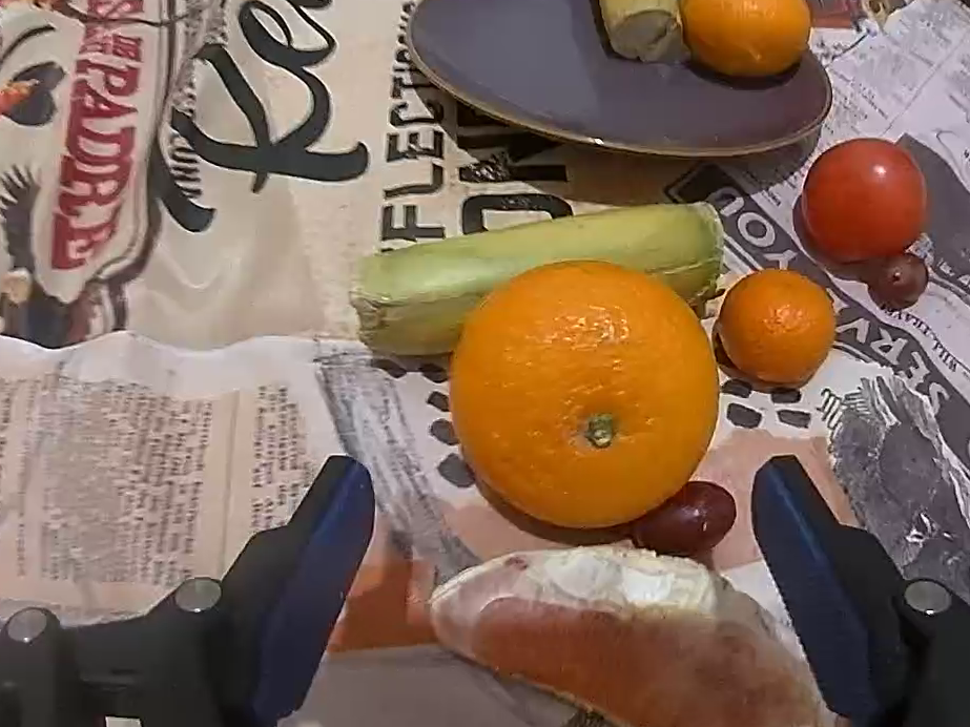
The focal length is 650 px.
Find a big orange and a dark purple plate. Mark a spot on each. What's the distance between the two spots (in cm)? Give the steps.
Big orange: at (584, 372), depth ≈ 13.9 cm
Dark purple plate: at (514, 40), depth ≈ 28.7 cm
Gap in the image plane ≈ 14.0 cm
Depth gap = 28.7 - 13.9 = 14.8 cm
Straight-line distance = √(gap in the image plane² + depth gap²) = √(14.0² + 14.8²) = 20.4 cm
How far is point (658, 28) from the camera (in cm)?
27.5
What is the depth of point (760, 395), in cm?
19.7
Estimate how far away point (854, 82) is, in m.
0.30
